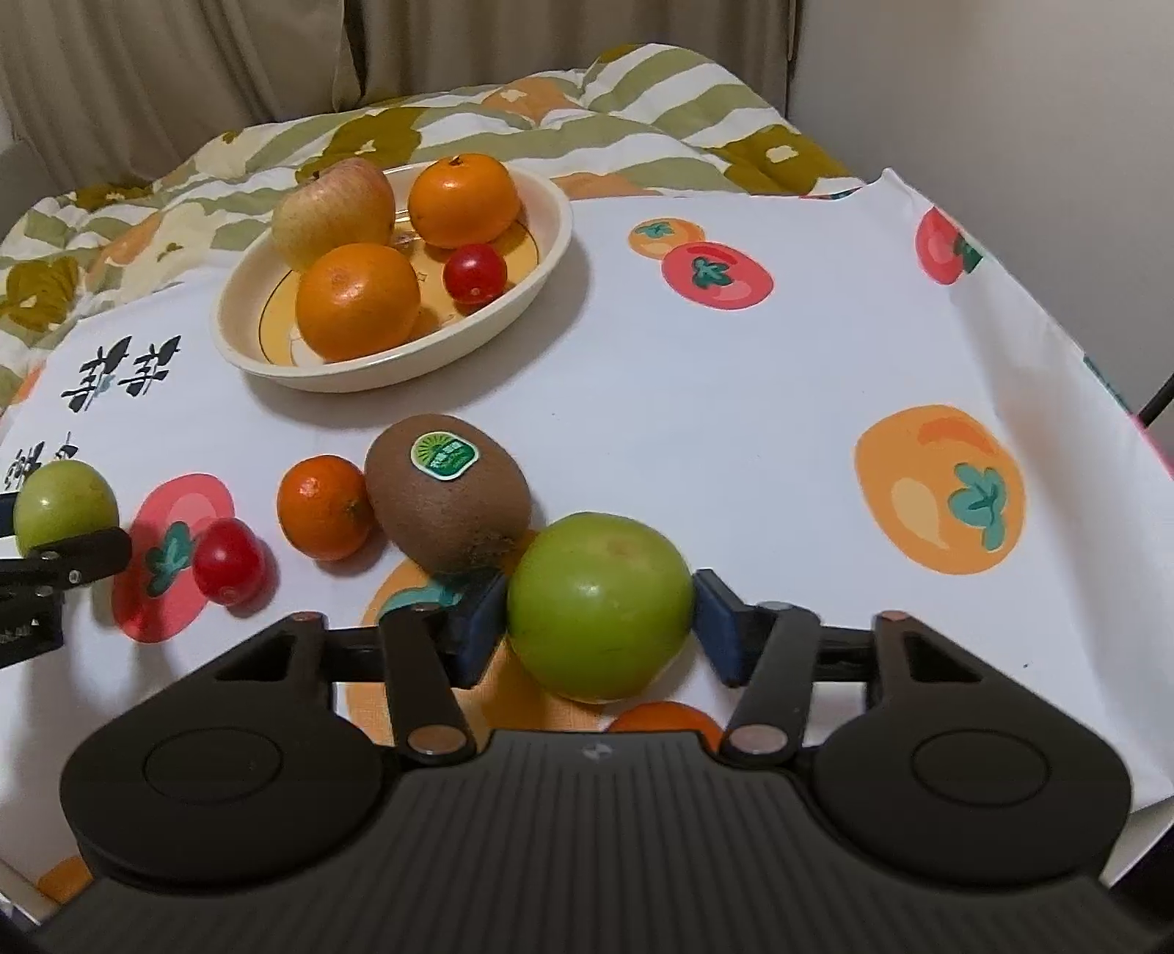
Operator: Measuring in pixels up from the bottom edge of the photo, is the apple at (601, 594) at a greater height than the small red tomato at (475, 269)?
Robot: No
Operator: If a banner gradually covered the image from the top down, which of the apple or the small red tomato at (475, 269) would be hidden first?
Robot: The small red tomato
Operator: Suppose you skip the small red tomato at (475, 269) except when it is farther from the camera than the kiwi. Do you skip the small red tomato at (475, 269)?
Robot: No
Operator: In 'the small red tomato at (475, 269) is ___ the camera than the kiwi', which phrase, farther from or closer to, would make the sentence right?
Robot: Farther from
